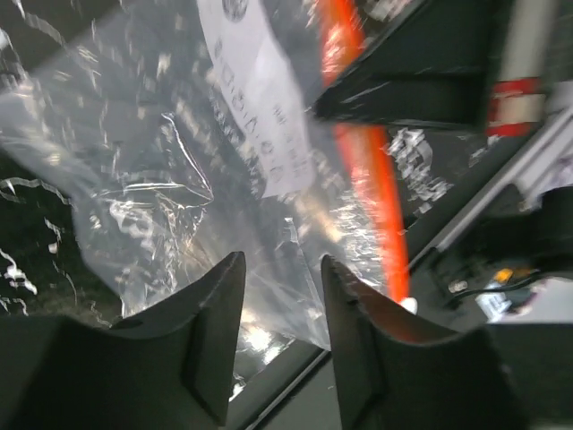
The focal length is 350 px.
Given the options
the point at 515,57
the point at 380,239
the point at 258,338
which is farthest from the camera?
the point at 258,338

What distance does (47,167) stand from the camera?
0.283 meters

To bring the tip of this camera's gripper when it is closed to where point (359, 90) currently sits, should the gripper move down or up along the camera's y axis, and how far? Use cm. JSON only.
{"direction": "up", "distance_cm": 8.1}

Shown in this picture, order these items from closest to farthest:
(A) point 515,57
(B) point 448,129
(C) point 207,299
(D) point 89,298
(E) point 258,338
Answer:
(C) point 207,299 → (A) point 515,57 → (B) point 448,129 → (D) point 89,298 → (E) point 258,338

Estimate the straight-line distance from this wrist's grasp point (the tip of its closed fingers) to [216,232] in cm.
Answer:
18.9

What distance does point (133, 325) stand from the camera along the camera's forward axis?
69mm

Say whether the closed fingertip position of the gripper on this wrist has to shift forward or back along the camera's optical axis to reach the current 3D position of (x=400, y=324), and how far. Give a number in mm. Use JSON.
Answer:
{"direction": "back", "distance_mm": 72}

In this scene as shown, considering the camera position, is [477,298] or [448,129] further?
[477,298]

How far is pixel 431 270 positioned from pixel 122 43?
0.403 metres

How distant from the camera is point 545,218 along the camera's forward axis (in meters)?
0.350

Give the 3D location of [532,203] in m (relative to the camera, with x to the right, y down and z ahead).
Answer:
(0.352, -0.021, 0.497)

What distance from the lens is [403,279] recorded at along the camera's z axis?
20.7cm

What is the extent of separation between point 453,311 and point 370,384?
0.405 meters

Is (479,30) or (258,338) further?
(258,338)

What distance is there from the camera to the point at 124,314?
0.950ft

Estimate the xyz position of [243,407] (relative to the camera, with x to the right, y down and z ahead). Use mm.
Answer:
(-40, 173, 317)

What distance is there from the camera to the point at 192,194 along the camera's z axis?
1.060 ft

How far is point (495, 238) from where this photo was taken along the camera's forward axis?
0.412 meters

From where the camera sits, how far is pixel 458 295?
41.6 cm

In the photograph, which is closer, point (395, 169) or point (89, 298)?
point (89, 298)

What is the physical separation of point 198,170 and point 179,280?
0.103m

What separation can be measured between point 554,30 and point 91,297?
0.325 meters

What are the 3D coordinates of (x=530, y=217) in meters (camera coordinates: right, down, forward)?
(0.264, -0.001, 0.376)

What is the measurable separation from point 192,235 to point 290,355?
0.150 metres

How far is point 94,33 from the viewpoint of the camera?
0.309 meters

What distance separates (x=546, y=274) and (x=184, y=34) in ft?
1.437

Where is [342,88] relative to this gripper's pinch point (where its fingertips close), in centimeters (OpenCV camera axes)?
(2.9, -8.4, 2.4)
